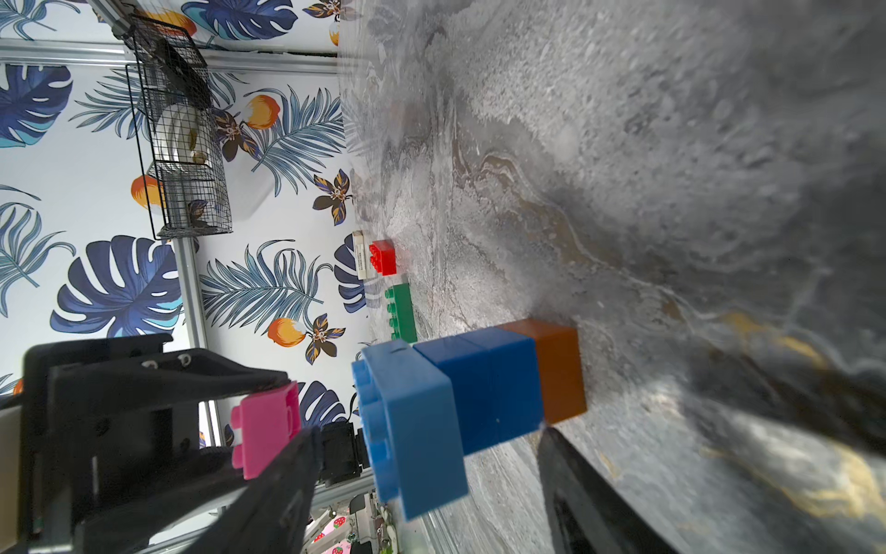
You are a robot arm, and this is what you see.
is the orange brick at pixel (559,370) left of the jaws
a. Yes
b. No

b

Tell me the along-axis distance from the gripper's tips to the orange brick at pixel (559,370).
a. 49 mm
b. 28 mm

b

